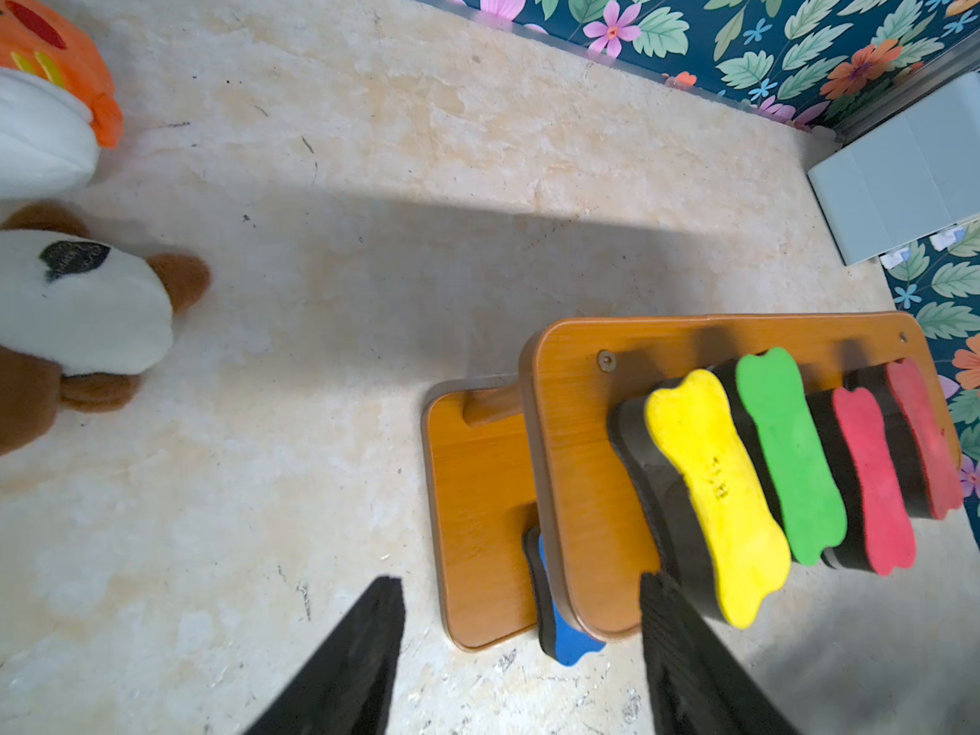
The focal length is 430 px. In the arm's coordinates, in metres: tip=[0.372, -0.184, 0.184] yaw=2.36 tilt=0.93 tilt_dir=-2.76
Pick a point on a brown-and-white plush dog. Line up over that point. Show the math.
Brown-and-white plush dog: pixel (31, 337)
Spot straight below the gripper: (385, 552)
Gap right in the image ~ -0.151 m
Gap up in the image ~ 0.080 m
Image right, in the arm's axes = (cos(yaw), sin(yaw)) = (cos(2.36), sin(2.36)) = (-0.710, 0.704)
Image up, in the arm's axes = (-sin(yaw), cos(yaw)) = (-0.704, -0.710)
Move = gap right * image right + gap up * image up = -0.151 * (-0.710, 0.704) + 0.080 * (-0.704, -0.710) = (0.051, -0.163) m
New position = tip + move = (0.372, -0.184) + (0.051, -0.163) = (0.423, -0.347) m
Distance to move = sqrt(0.051**2 + (-0.163)**2) = 0.171 m
Already lined up (within 0.02 m)? 0.171 >= 0.02, so no
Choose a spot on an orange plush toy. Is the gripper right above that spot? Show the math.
Orange plush toy: pixel (31, 37)
Spot straight below the gripper: (385, 552)
Gap right in the image ~ -0.173 m
Gap up in the image ~ 0.192 m
Image right, in the arm's axes = (cos(yaw), sin(yaw)) = (cos(2.36), sin(2.36)) = (-0.710, 0.704)
Image up, in the arm's axes = (-sin(yaw), cos(yaw)) = (-0.704, -0.710)
Move = gap right * image right + gap up * image up = -0.173 * (-0.710, 0.704) + 0.192 * (-0.704, -0.710) = (-0.012, -0.258) m
New position = tip + move = (0.372, -0.184) + (-0.012, -0.258) = (0.360, -0.442) m
Distance to move = sqrt((-0.012)**2 + (-0.258)**2) = 0.258 m
Lined up (within 0.02 m)? 0.258 >= 0.02, so no
